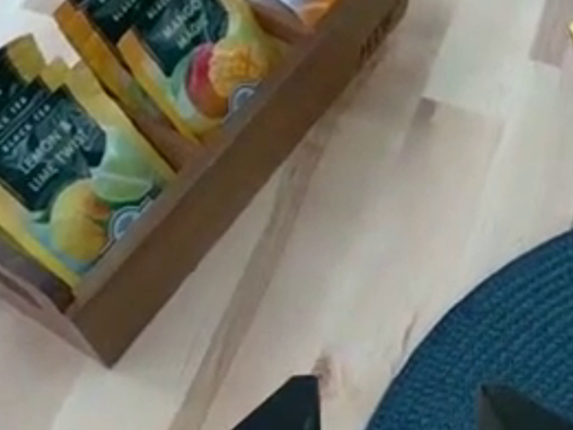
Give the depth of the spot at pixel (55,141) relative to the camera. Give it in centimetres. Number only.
27.8

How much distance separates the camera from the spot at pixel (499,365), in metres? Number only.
0.280

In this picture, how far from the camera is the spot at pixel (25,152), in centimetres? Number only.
27.2

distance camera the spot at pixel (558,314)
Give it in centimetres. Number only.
29.0

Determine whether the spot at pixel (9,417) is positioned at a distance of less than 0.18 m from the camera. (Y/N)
N

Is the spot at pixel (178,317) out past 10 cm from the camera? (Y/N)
Y

